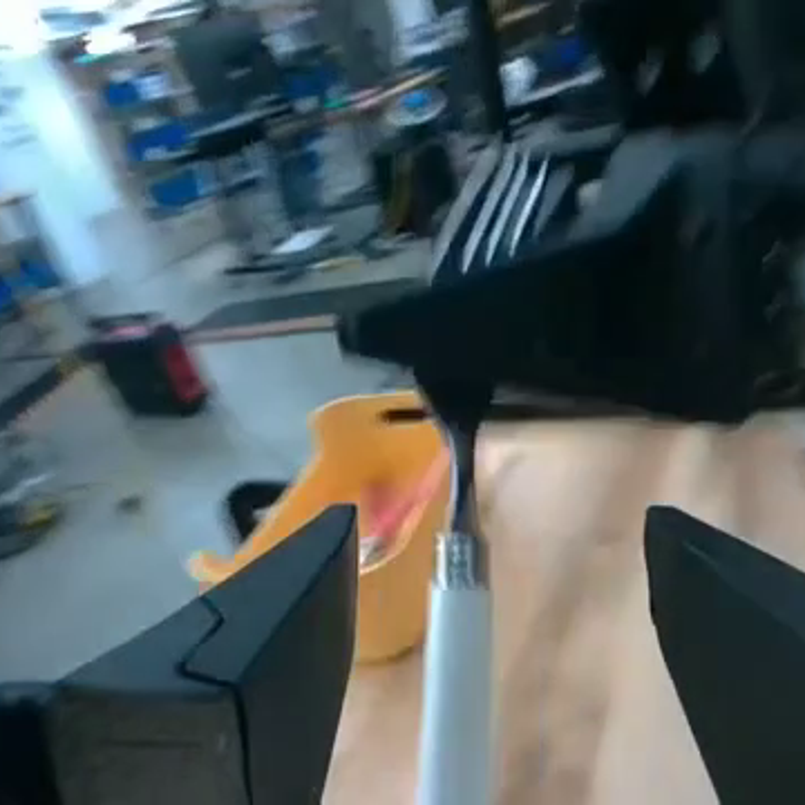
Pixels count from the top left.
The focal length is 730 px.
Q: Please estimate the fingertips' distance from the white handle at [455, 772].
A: About 51 millimeters
